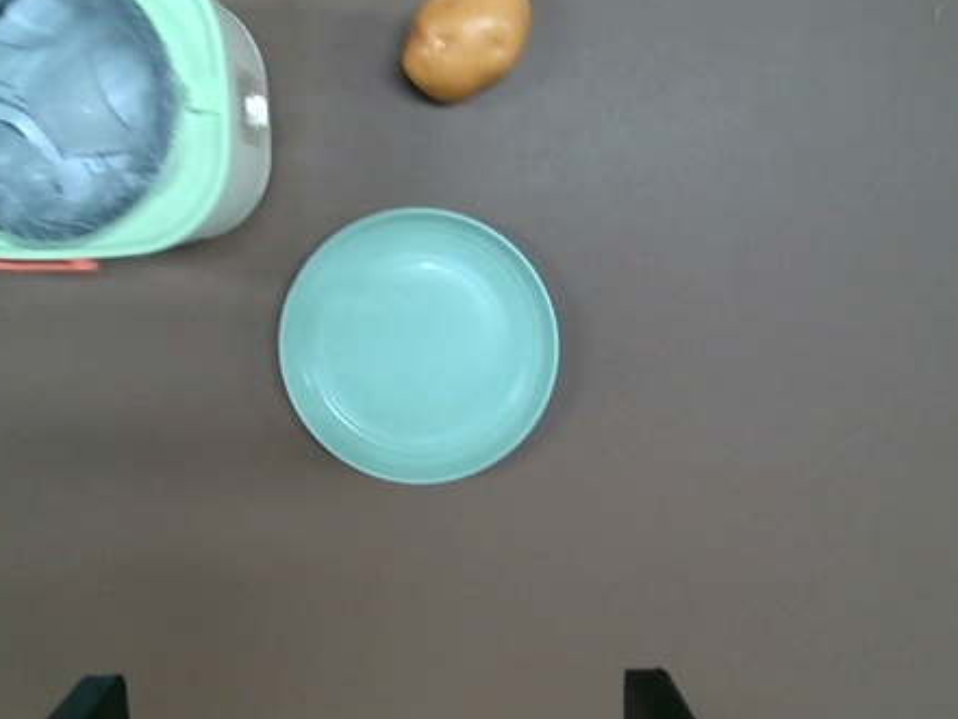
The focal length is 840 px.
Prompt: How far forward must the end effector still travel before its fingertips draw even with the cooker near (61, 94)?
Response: 27.4 cm

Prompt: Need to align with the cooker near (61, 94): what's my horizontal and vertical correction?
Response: Left by 17.6 cm / up by 15.7 cm

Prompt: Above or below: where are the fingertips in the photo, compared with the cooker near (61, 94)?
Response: Below

